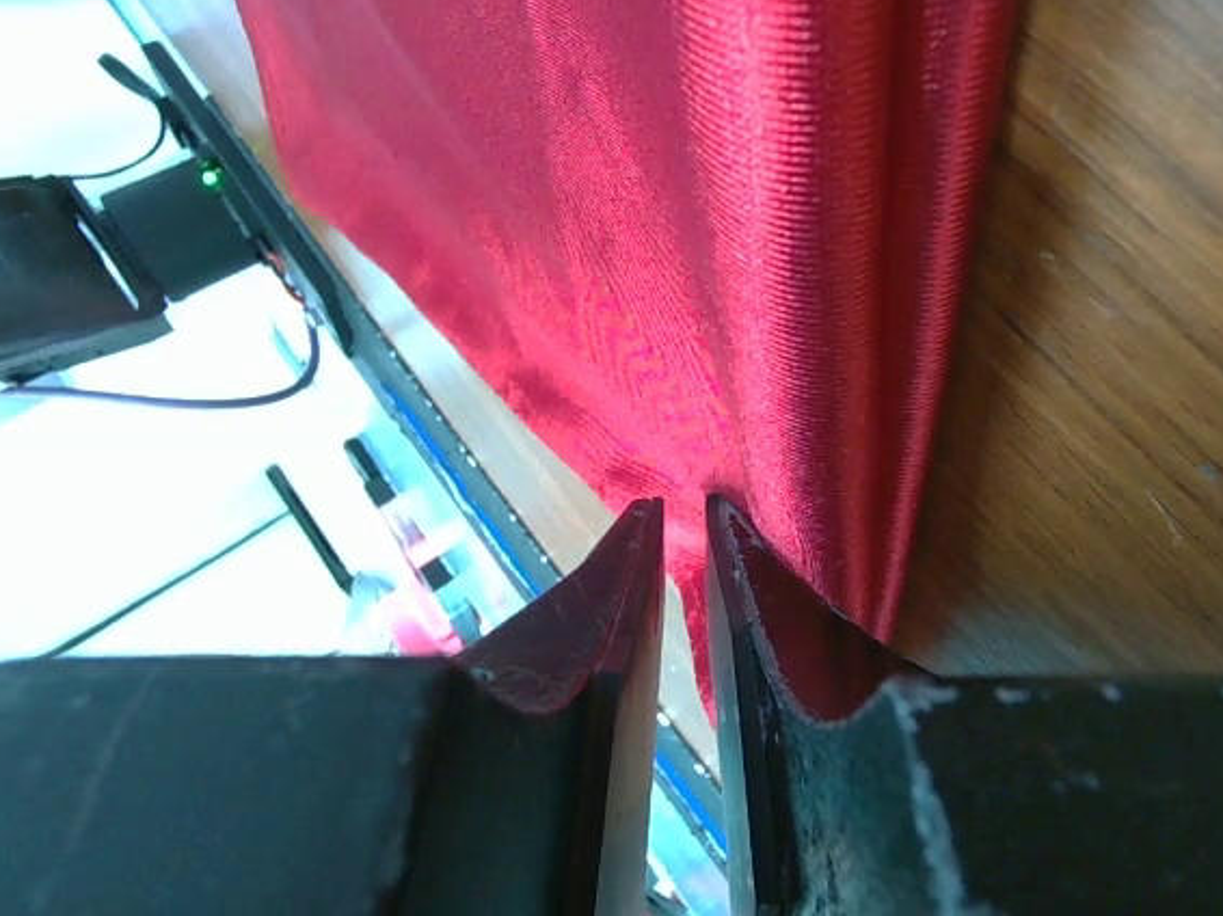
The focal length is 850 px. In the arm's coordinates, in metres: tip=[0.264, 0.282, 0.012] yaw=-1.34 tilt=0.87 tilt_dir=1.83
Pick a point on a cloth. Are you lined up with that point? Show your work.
Cloth: pixel (653, 128)
Going straight down, the gripper lands at: (703, 498)
Gap right in the picture ≈ -0.007 m
Gap up in the picture ≈ 0.072 m
Picture right, in the arm's axes = (cos(yaw), sin(yaw)) = (cos(-1.34), sin(-1.34)) = (0.229, -0.973)
Picture up, in the arm's axes = (-sin(yaw), cos(yaw)) = (0.973, 0.229)
Move = gap right × picture right + gap up × picture up = -0.007 × (0.229, -0.973) + 0.072 × (0.973, 0.229) = (0.068, 0.023) m
Target = tip + move = (0.264, 0.282) + (0.068, 0.023) = (0.332, 0.305) m
Length of the move = √(0.068² + 0.023²) = 0.072 m
Lined up (within 0.02 m)? 0.072 ≥ 0.02, so no
